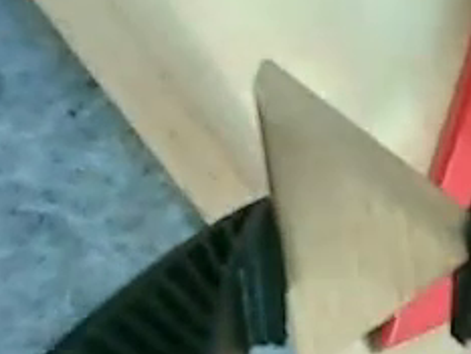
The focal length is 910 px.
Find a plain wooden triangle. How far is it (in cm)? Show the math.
Position in the image: (370, 231)
Opposite edges: (279, 218), (441, 194)
Size in the image = √((441 − 279)² + (218 − 194)²) = 164 px
Physical size ≈ 2.1 cm
Distance = focal length × physical size ÷ size in the image = 910 × 2.1 ÷ 164 = 11.7 cm
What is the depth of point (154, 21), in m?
0.136
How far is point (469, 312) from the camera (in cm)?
10.8
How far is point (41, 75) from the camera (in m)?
0.144
